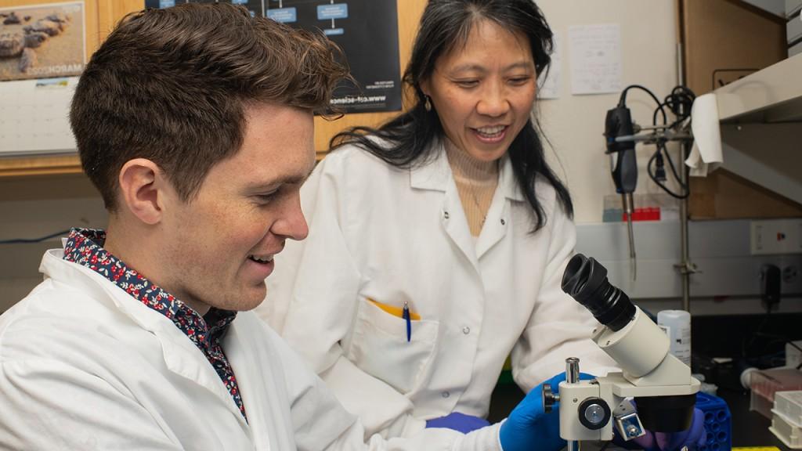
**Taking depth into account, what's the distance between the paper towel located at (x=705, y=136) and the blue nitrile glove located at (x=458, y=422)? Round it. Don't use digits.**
Seventy-nine centimetres

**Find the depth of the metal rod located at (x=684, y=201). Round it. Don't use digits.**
Two hundred forty centimetres

